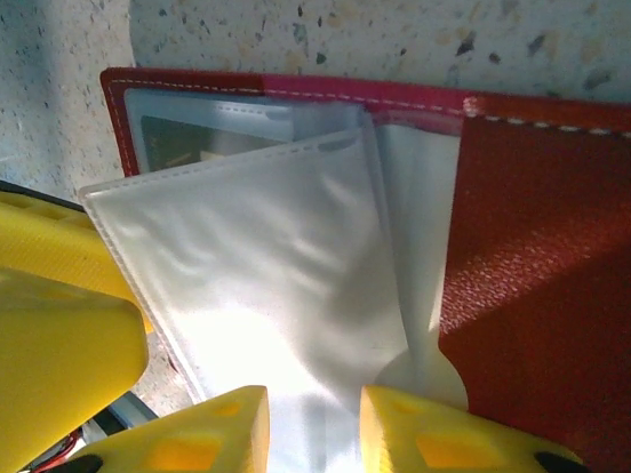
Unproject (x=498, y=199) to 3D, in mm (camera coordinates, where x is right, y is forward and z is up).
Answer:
(26, 63, 5)

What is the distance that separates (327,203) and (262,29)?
37 mm

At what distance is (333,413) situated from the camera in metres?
0.10

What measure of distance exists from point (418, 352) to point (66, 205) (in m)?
0.11

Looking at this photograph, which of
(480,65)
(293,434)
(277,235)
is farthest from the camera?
(293,434)

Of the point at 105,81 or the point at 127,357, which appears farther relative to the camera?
the point at 105,81

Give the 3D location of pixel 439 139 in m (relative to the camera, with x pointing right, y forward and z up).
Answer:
(0.018, 0.065, 0.014)

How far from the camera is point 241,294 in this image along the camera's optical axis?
94 mm

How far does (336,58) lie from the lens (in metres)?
0.08

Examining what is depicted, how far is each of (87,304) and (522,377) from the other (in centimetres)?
7.2

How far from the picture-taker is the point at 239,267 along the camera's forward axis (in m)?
0.09

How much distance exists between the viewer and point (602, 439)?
0.212ft

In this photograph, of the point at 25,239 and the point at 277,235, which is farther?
the point at 25,239

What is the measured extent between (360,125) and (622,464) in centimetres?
6.3

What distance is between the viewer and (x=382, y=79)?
72 mm

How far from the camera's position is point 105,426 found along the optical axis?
276 mm

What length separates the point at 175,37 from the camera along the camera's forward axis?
103 mm

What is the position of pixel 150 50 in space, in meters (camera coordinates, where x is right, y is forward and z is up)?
(-0.041, 0.111, 0.046)

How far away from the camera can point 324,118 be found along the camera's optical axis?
7.5 cm

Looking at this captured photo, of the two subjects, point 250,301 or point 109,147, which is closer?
point 250,301

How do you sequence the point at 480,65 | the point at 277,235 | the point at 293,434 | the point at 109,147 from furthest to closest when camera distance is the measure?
the point at 109,147, the point at 293,434, the point at 277,235, the point at 480,65

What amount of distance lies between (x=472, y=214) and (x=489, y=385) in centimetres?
3.0

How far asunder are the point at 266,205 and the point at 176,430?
0.132 ft
